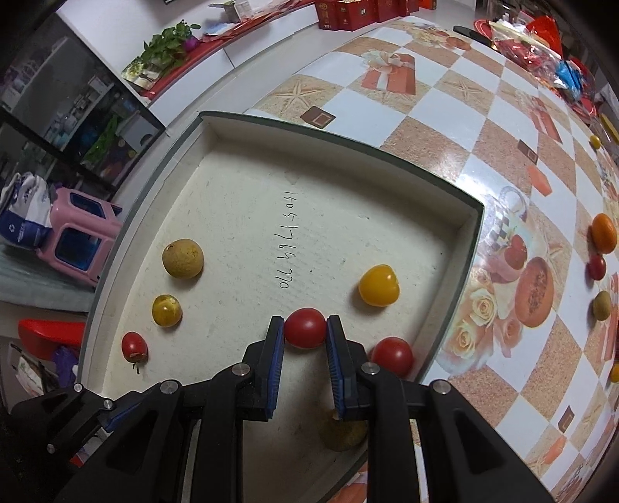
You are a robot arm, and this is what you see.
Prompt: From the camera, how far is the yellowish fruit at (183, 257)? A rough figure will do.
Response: around 131 millimetres

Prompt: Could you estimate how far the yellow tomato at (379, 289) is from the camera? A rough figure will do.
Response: around 112 millimetres

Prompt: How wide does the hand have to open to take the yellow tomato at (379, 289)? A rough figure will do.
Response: around 20 millimetres

